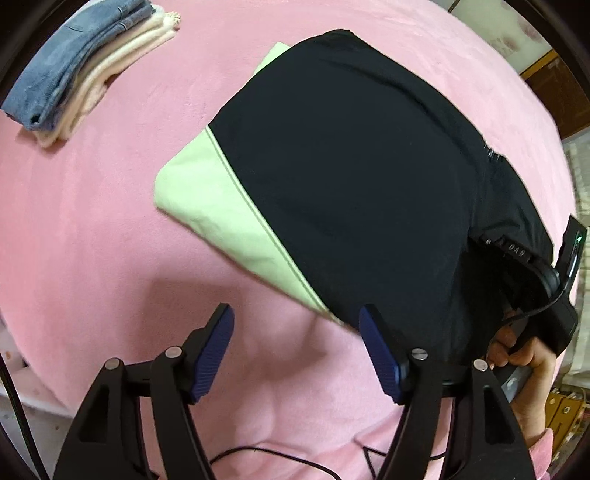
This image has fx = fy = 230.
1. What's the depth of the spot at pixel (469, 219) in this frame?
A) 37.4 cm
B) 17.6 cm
B
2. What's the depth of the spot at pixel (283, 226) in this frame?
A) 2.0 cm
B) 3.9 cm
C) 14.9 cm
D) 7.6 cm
C
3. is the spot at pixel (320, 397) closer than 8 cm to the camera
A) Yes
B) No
B
